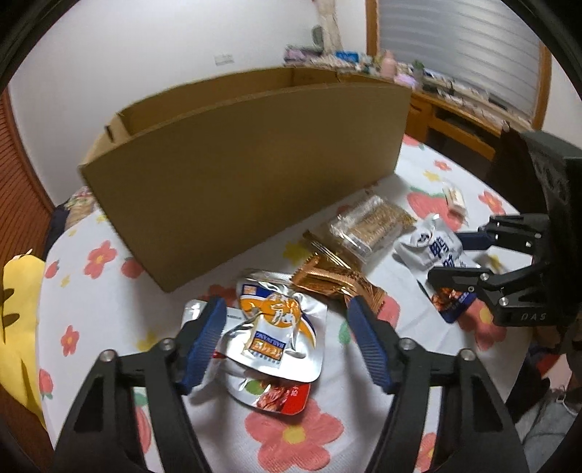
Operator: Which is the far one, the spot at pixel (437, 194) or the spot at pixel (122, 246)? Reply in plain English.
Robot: It's the spot at pixel (437, 194).
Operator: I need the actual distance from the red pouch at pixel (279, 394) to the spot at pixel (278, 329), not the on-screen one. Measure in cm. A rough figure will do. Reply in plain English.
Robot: It comes to 4 centimetres.
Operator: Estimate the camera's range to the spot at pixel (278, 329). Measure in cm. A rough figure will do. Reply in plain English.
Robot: Roughly 12 centimetres from the viewpoint.
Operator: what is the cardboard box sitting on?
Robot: a table with a floral tablecloth
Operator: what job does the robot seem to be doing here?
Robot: picking up wrapped snack packets
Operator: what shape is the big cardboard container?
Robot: long and rectangular
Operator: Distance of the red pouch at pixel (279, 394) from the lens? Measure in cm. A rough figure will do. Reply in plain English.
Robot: The depth is 11 centimetres.
